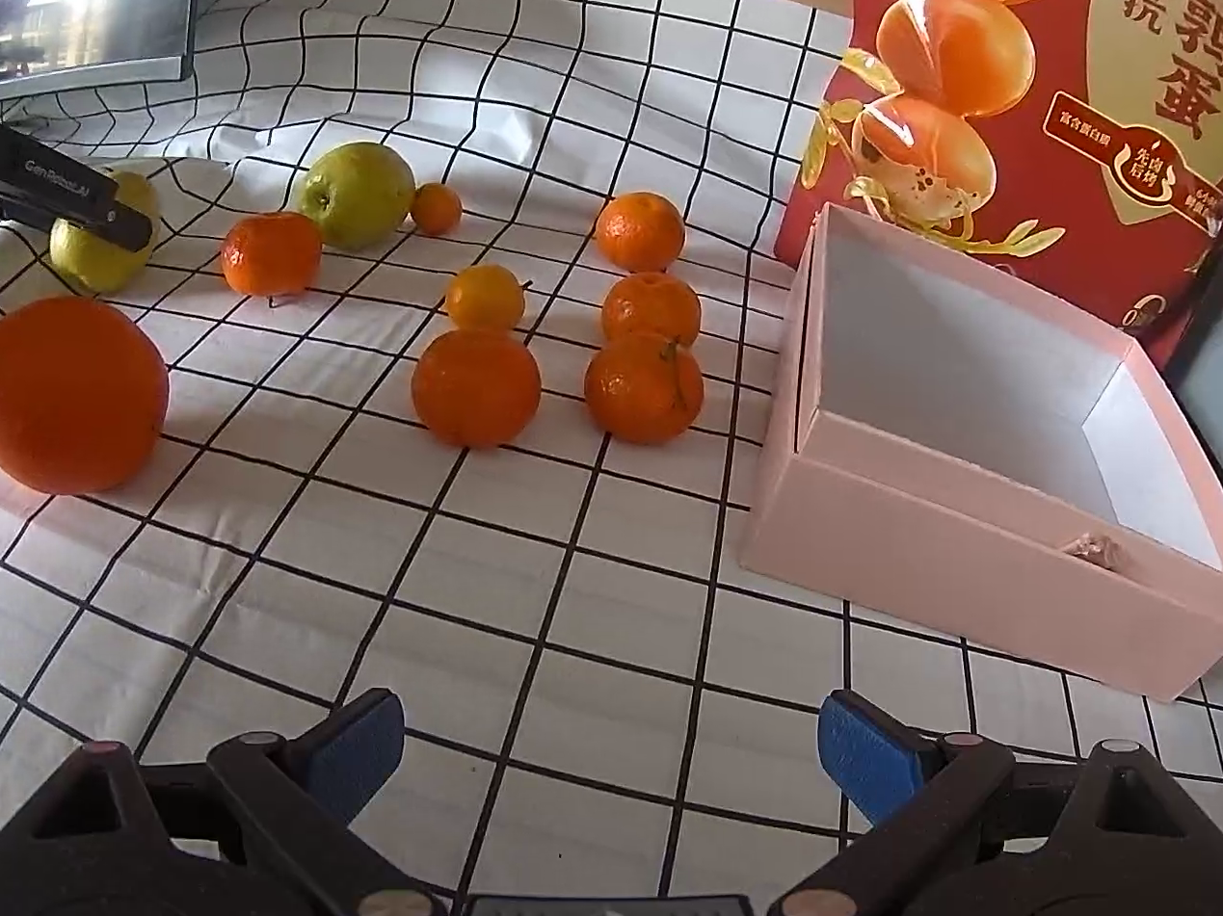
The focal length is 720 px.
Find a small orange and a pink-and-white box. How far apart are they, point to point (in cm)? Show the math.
Small orange: at (473, 380), depth ≈ 23.5 cm
Pink-and-white box: at (966, 432), depth ≈ 31.8 cm
Difference across the image ≈ 22.0 cm
Depth difference = 31.8 − 23.5 = 8.3 cm
Straight-line distance = √(difference across the image² + depth difference²) = √(22.0² + 8.3²) = 23.5 cm
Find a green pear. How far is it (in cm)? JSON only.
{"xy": [356, 194], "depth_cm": 31.0}
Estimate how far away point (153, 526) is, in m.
0.21
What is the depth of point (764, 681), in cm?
20.8
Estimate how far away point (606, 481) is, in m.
0.26
